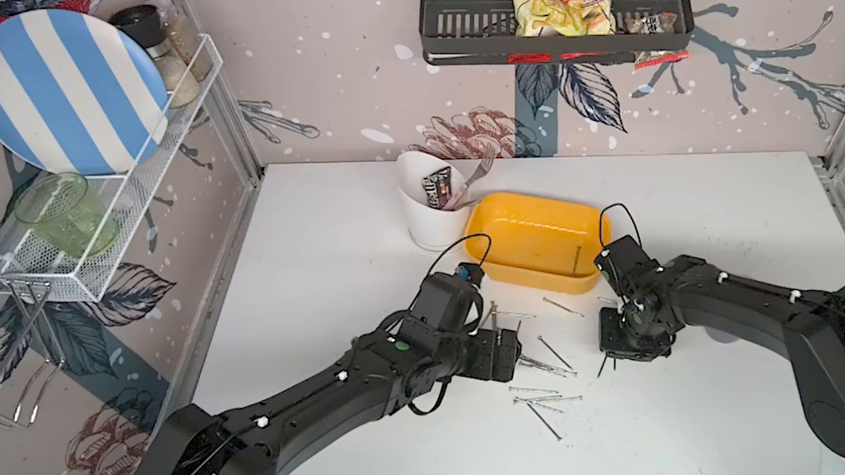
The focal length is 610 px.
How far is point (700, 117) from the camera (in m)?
1.229
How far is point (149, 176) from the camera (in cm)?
78.9
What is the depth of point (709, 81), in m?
1.169
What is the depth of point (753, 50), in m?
1.124
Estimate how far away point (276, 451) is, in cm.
46.6
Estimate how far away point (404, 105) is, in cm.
120.0
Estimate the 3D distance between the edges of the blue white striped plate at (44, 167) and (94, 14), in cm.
19.6
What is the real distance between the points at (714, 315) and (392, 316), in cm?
35.6
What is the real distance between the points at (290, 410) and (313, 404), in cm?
2.1
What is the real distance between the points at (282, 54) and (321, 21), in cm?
10.0
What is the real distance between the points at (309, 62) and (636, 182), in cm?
66.7
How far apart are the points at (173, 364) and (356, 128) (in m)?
0.537
